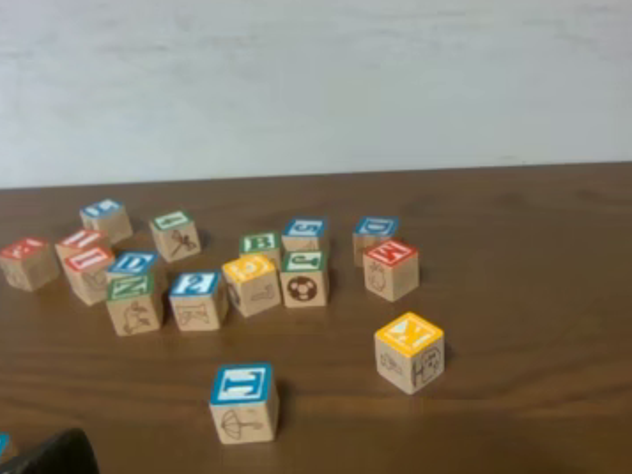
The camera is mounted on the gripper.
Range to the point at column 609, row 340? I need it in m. 0.35 m
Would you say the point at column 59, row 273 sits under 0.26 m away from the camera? no
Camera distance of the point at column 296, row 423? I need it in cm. 32 cm
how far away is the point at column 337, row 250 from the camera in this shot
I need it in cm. 49 cm
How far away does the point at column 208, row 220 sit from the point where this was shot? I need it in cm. 56 cm
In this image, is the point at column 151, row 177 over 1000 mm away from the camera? no
